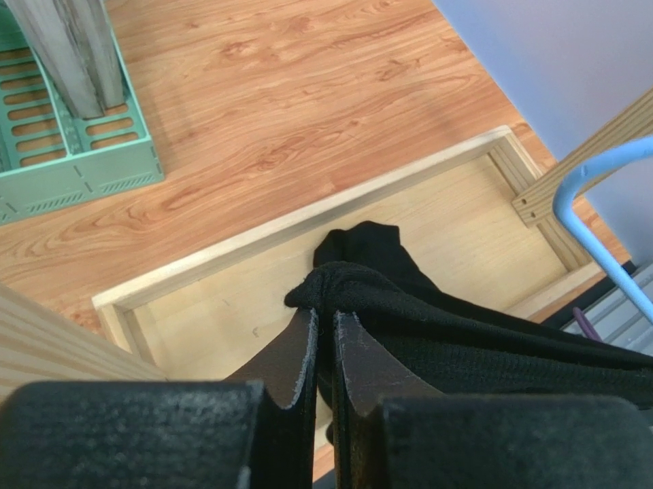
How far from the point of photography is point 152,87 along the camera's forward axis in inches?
23.60

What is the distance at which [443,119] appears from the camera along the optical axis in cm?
66.9

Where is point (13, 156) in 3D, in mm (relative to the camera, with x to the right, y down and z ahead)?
(-374, -105, 526)

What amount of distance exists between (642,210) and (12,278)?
83.3 cm

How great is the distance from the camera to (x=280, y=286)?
0.526 meters

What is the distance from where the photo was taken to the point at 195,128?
0.589 meters

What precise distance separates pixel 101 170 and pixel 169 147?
0.348ft

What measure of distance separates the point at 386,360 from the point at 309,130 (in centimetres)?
56.0

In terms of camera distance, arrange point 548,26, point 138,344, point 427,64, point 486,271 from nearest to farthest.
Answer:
point 138,344
point 486,271
point 548,26
point 427,64

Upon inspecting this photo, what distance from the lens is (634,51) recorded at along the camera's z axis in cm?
54.4

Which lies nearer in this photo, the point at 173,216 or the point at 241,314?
the point at 241,314

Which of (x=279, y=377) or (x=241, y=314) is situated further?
(x=241, y=314)

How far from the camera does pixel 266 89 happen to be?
631 mm

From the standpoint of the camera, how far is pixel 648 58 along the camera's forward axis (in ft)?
1.750

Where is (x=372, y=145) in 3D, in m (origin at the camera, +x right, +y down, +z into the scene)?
(0.065, -0.141, 0.629)

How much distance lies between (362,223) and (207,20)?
1.283 feet

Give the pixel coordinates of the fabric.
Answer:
(460, 337)

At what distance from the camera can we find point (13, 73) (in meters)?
0.565
